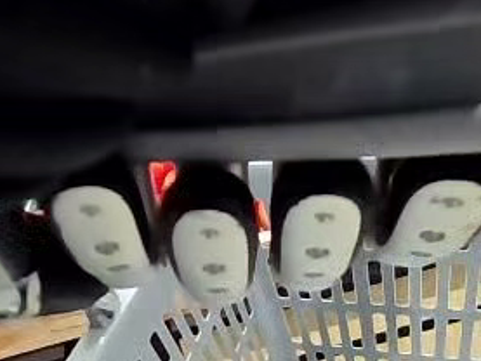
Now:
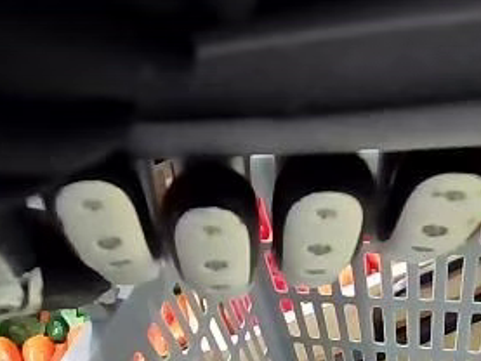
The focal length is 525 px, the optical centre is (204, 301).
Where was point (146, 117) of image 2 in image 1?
on the gripper
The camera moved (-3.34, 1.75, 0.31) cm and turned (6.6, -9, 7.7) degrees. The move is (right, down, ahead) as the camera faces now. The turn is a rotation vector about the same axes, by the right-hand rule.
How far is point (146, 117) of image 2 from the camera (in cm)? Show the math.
Match in image 1: it moves with the camera, so can't triangulate
Estimated depth ~ 7.2 cm
